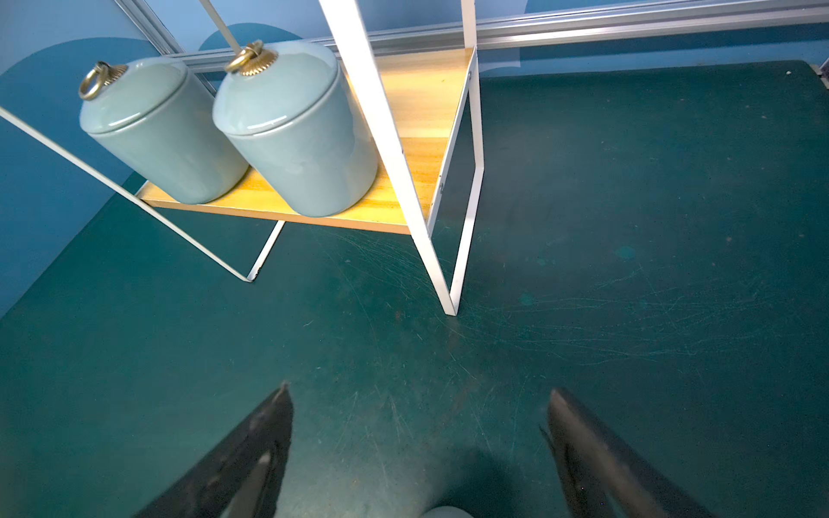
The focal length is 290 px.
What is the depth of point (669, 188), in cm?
34.4
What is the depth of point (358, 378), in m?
0.31
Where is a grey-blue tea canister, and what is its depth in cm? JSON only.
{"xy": [286, 112], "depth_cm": 15.3}
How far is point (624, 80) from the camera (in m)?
0.45
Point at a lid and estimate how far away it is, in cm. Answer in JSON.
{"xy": [122, 98], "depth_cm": 19.2}
